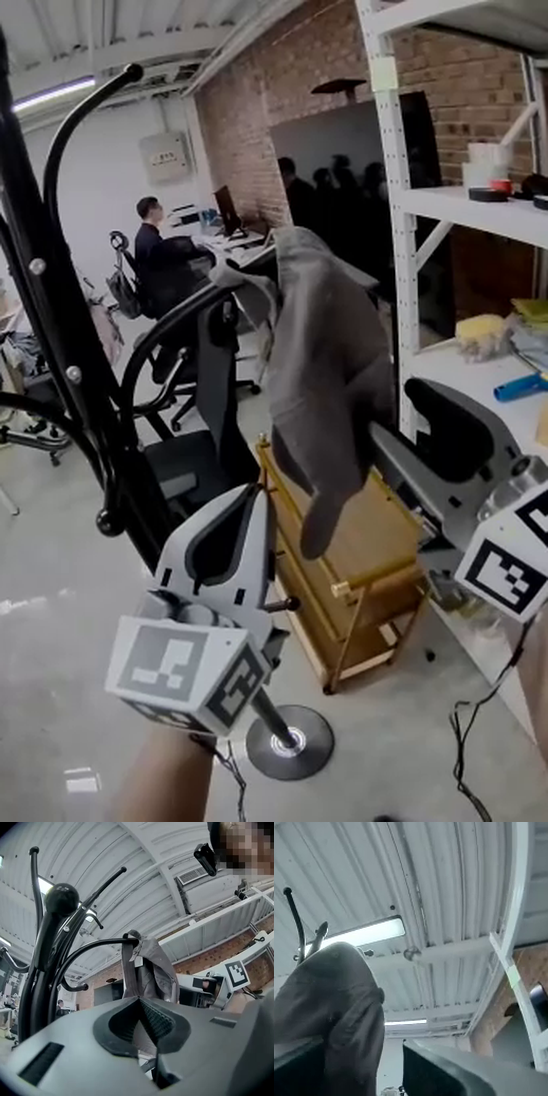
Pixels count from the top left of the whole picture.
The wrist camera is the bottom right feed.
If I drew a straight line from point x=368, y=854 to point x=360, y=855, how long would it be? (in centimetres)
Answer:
7.6
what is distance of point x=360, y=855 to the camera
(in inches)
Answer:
48.2
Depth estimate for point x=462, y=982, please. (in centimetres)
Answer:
285.4
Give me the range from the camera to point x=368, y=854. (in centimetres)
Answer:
123.4
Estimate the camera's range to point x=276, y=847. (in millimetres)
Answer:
961
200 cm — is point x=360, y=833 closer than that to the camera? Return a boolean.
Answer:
true
